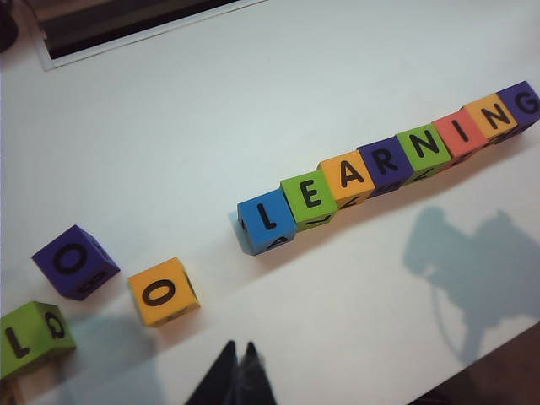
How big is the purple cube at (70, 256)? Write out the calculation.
True span ≈ 6.6 cm
Edge pixels: (56, 238), (95, 289)
Span in pixels = √((95 − 56)² + (289 − 238)²) = 64 px
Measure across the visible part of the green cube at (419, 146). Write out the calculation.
True span ≈ 6.2 cm
Edge pixels: (414, 129), (429, 176)
Span in pixels = √((429 − 414)² + (176 − 129)²) = 49 px
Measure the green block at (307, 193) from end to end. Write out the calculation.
True span ≈ 6.1 cm
Edge pixels: (301, 176), (319, 225)
Span in pixels = √((319 − 301)² + (225 − 176)²) = 52 px
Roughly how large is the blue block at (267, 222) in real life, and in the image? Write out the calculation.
True span ≈ 6.0 cm
Edge pixels: (256, 197), (277, 246)
Span in pixels = √((277 − 256)² + (246 − 197)²) = 53 px
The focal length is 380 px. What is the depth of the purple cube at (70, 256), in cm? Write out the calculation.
Depth = focal length × true span ÷ span in pixels = 380 × 6.6 ÷ 64 = 39.2 cm
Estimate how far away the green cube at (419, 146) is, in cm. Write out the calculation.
Depth = focal length × true span ÷ span in pixels = 380 × 6.2 ÷ 49 = 48.1 cm
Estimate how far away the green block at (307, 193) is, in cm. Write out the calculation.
Depth = focal length × true span ÷ span in pixels = 380 × 6.1 ÷ 52 = 44.6 cm
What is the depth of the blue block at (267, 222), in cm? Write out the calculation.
Depth = focal length × true span ÷ span in pixels = 380 × 6.0 ÷ 53 = 43.0 cm
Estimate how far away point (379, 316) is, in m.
0.428
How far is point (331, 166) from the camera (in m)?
0.428
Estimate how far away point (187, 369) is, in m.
0.397
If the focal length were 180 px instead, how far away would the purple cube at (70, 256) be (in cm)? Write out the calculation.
Depth = focal length × true span ÷ span in pixels = 180 × 6.6 ÷ 64 = 18.6 cm
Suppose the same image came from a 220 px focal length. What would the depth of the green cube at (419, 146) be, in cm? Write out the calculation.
Depth = focal length × true span ÷ span in pixels = 220 × 6.2 ÷ 49 = 27.8 cm
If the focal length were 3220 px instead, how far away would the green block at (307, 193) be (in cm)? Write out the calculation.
Depth = focal length × true span ÷ span in pixels = 3220 × 6.1 ÷ 52 = 377.7 cm
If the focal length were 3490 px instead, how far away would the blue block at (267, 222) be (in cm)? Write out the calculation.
Depth = focal length × true span ÷ span in pixels = 3490 × 6.0 ÷ 53 = 395.1 cm
